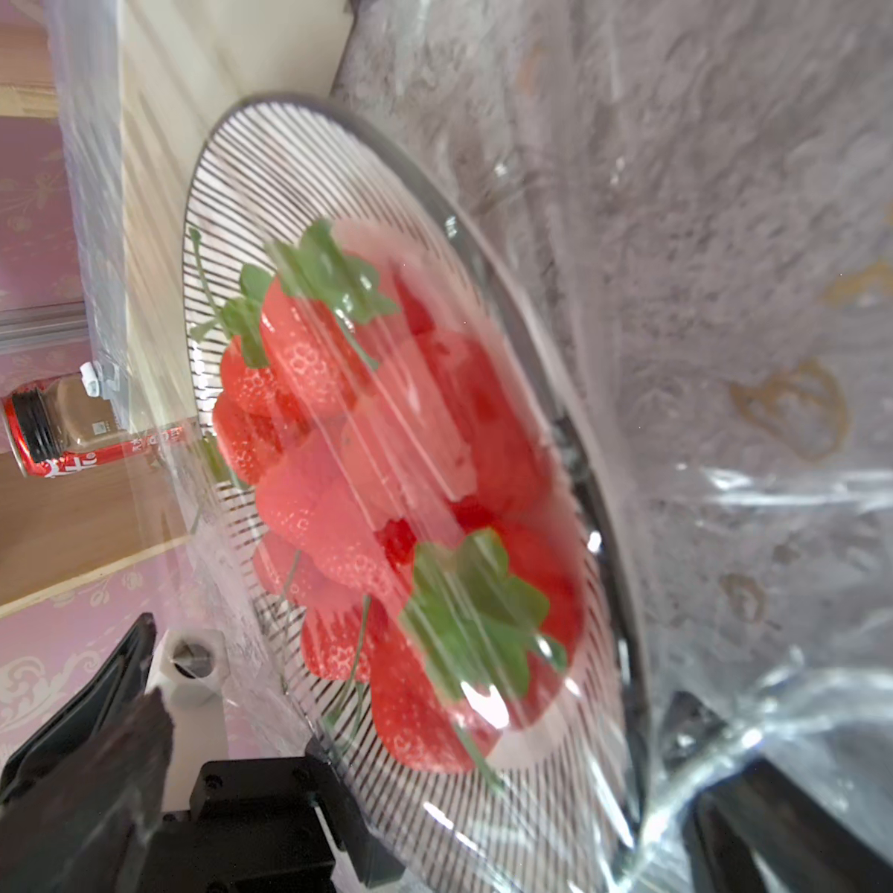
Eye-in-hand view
To line the gripper up with the plastic wrap at (792, 206), it should move 5.4 cm right and 8.4 cm up.
Looking through the camera, the plastic wrap at (792, 206) is about 7.2 cm away.
